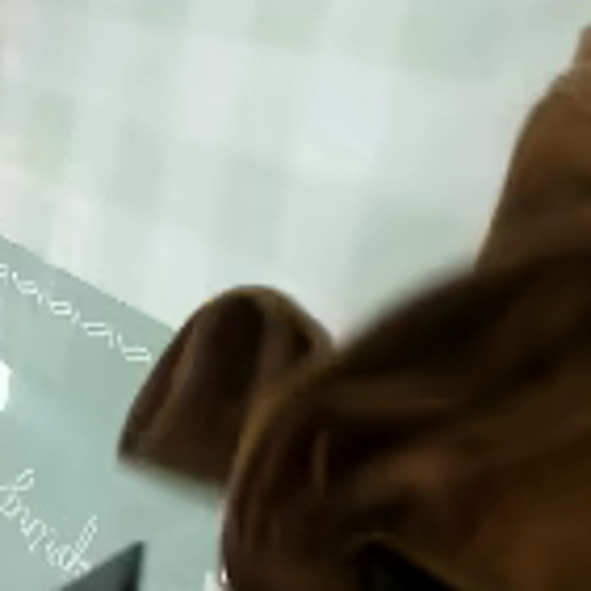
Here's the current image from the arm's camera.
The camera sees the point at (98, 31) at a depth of 44.6 centimeters.
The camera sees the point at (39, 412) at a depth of 48.9 centimeters.
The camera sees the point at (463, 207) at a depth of 29.3 centimeters.
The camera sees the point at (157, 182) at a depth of 41.3 centimeters.
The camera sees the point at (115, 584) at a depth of 16.2 centimeters.
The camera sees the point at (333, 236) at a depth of 33.4 centimeters.
